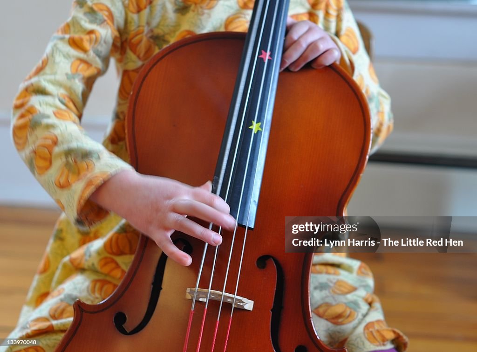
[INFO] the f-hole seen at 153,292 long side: 4.4 inches.
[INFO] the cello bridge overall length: 2.6 inches.
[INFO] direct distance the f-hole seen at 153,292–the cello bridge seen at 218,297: 2.7 inches.
